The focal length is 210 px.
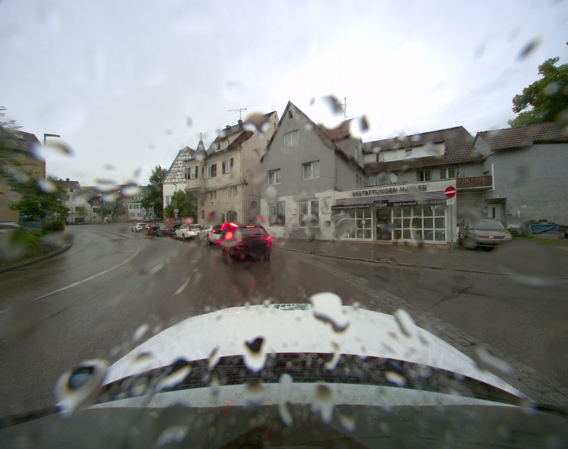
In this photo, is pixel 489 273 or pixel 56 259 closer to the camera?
pixel 489 273

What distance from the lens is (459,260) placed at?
26.6 ft

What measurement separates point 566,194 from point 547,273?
53.9 feet

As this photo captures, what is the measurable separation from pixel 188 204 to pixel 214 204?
48.0 ft

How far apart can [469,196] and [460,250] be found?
12.4 metres

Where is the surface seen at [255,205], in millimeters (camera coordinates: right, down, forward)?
(-3438, -1880, 22492)

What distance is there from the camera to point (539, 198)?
16700 millimetres

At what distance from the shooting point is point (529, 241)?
14033 millimetres

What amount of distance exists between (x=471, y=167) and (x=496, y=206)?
408 cm

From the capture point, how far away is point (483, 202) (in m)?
19.3

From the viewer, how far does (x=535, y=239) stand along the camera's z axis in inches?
563

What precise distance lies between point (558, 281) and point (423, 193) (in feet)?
24.9

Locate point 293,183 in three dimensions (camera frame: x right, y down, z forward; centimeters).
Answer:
(47, -328, 1796)

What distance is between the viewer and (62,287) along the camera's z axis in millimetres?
5425

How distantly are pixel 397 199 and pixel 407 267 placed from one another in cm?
744

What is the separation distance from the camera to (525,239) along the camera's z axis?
1497 centimetres

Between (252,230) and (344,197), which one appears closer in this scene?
(252,230)

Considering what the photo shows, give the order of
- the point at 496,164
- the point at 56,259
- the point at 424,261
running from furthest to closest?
the point at 496,164
the point at 56,259
the point at 424,261

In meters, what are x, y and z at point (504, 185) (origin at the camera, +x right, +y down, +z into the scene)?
(18.06, -3.14, 17.72)

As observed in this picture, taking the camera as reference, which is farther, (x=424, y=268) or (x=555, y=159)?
(x=555, y=159)

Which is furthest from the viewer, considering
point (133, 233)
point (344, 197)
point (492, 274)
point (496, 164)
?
point (133, 233)

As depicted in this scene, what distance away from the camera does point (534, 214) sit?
55.5ft

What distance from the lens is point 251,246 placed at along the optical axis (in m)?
8.26
